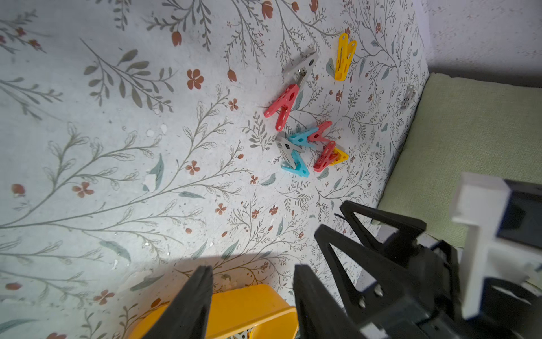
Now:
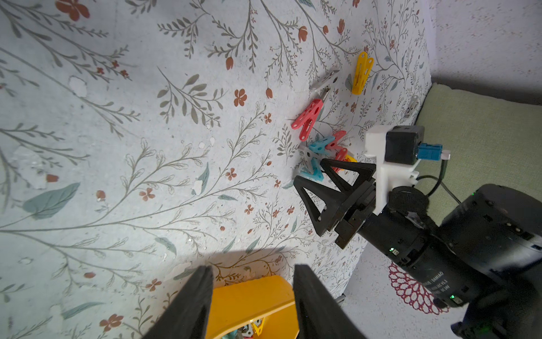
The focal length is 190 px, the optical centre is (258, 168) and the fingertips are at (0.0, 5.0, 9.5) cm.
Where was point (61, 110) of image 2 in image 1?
out of view
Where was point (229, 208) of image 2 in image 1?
[195, 207]
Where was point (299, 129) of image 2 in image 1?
[274, 118]
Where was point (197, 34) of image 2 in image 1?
[130, 2]
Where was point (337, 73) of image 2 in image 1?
[313, 55]
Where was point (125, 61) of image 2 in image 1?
[34, 29]
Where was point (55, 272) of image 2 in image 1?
out of view
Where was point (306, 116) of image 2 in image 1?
[280, 103]
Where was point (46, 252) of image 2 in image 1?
out of view
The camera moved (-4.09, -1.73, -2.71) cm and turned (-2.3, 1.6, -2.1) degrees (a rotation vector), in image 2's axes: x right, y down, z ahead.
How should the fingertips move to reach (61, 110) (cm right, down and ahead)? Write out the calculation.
In image 1: out of view, so can't triangulate
Depth by eye: about 12.2 cm
Right of the camera: about -12.6 cm
Down from the camera: about -3.5 cm
From the fingertips = (right, down, depth) - fingertips = (-12.6, -3.5, 12.2) - (0.0, 5.0, 9.5) = (-12.6, -8.5, 2.7) cm
If I closed now, would that point be between the fingertips? no
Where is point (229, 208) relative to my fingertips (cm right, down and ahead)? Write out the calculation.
In image 1: (195, 207)
Lens distortion: small
Corrected for the turn = (195, 207) rotated by (2.3, -1.6, 2.1) degrees = (188, 197)
Disparity in x = 188 - 229 = -41 px
Pixels from centre = 188 - 258 = -70 px
Depth = (focal length * move right - pixels from centre * move ahead) / disparity = (190 * (-4.09) - (-70) * (-2.71)) / (-41) = (-777.1 - 189.7) / (-41) = -966.8 / (-41) = 23.6 cm
Right of the camera: about -3.5 cm
Down from the camera: about 4.6 cm
From the fingertips = (right, down, depth) - fingertips = (-3.5, 4.6, 23.6) - (0.0, 5.0, 9.5) = (-3.5, -0.4, 14.1) cm
If I closed now, would that point be between the fingertips? no
